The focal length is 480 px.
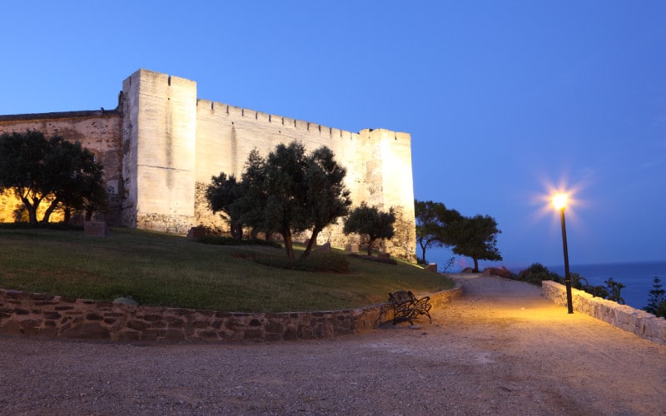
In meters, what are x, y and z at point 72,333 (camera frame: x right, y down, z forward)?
(-3.94, 1.89, 7.21)

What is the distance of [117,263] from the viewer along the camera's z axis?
10852 mm

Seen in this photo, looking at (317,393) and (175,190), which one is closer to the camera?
(317,393)

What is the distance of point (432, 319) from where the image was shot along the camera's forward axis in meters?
12.1

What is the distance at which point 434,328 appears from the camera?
408 inches

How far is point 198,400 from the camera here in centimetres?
429

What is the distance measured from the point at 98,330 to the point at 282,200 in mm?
9047

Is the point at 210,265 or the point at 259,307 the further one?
the point at 210,265

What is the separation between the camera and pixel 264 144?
3459 centimetres

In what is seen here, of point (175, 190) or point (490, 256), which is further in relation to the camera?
point (490, 256)

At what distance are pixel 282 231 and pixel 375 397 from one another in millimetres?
11911

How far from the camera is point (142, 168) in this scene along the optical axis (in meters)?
27.1

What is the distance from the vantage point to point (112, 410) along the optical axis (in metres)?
3.88

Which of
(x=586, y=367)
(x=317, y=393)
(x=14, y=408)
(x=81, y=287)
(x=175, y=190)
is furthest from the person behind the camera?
(x=175, y=190)

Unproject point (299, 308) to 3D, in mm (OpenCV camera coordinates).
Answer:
(-665, 1980, 9422)

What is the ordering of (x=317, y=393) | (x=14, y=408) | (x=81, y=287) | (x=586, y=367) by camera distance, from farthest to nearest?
(x=81, y=287) → (x=586, y=367) → (x=317, y=393) → (x=14, y=408)

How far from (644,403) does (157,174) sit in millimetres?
26980

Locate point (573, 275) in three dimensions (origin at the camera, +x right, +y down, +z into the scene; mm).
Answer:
(10352, 2924, 20578)

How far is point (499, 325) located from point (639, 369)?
15.4 feet

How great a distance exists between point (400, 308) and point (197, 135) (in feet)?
75.9

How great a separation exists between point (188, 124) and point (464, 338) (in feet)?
81.7

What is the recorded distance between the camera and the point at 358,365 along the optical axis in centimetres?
617

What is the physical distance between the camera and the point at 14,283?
7812mm
